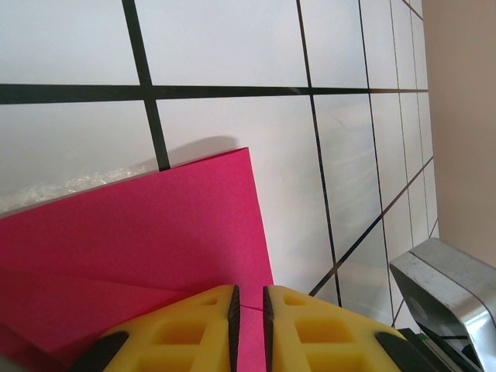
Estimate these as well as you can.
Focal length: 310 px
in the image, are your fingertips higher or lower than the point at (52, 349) higher
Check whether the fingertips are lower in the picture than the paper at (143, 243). yes
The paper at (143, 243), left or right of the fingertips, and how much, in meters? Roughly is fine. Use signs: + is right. -0.03
